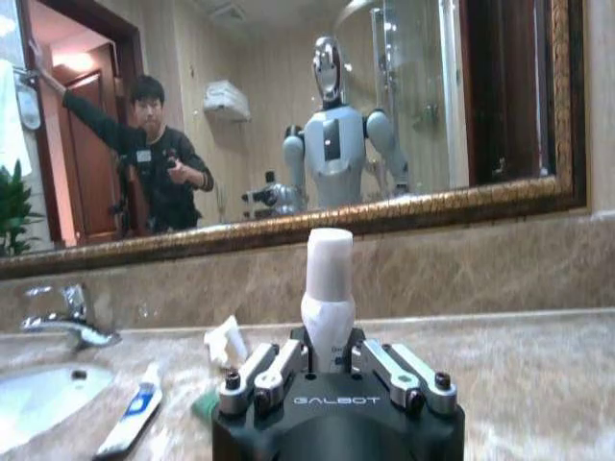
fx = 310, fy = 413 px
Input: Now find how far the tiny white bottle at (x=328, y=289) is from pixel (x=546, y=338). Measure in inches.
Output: About 18.1 inches.
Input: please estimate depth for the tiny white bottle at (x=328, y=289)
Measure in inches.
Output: About 7.3 inches.
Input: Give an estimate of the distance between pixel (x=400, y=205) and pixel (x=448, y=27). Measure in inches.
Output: About 78.2 inches.
